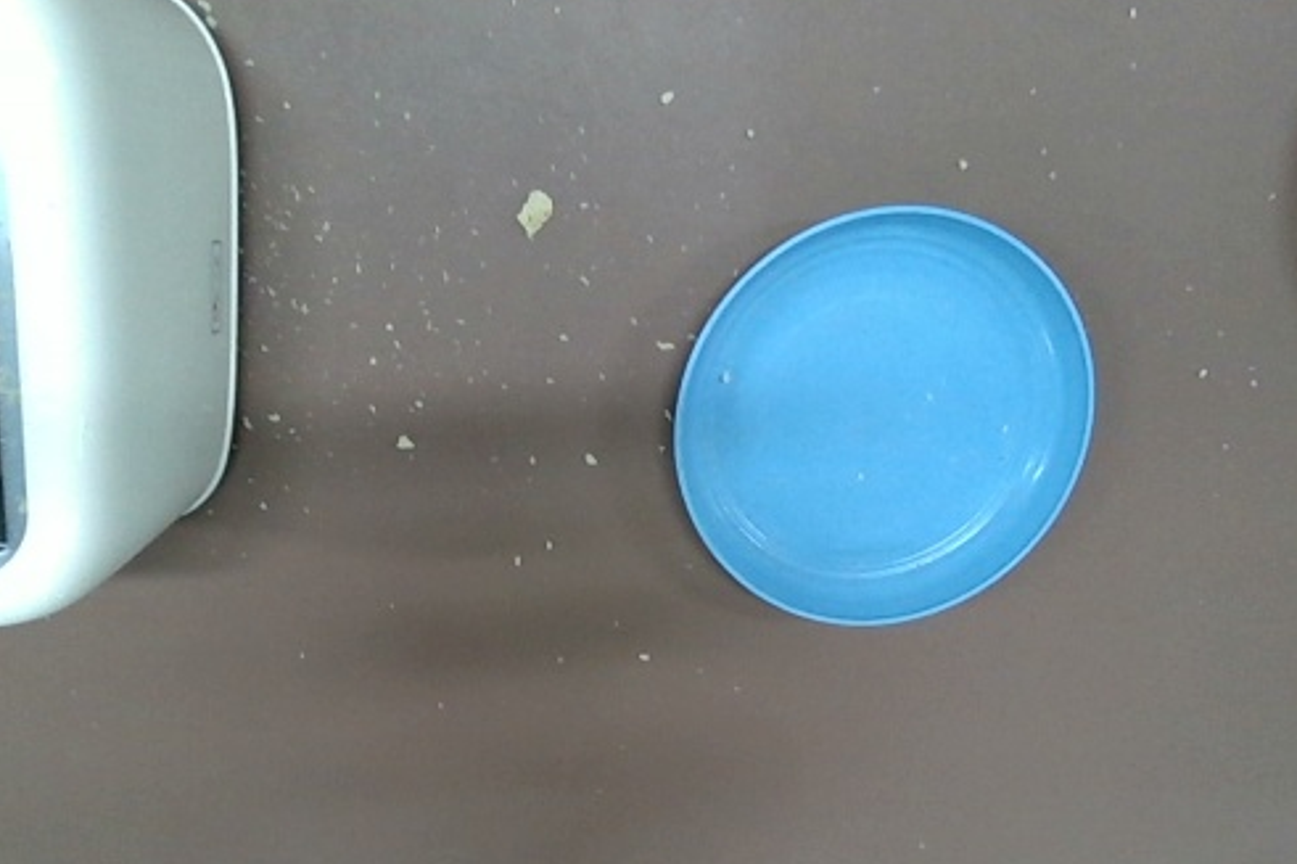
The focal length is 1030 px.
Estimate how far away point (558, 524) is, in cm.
50.8
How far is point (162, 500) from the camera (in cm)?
39.8
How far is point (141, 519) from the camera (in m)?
0.38
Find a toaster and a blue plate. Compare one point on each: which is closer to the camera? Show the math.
Toaster: at (14, 104), depth ~ 28.6 cm
Blue plate: at (883, 421), depth ~ 49.4 cm
Compare the depths: 28.6 < 49.4
Closer: toaster
